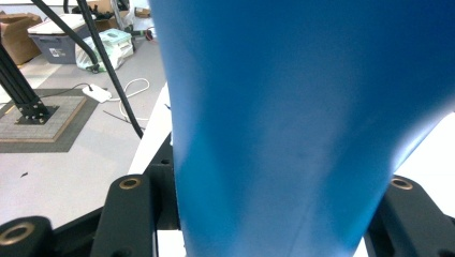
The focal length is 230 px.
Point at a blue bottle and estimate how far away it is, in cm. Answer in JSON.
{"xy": [290, 117], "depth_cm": 4.5}
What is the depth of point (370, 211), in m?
0.064
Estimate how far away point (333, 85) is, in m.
0.041
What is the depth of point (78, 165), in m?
1.218
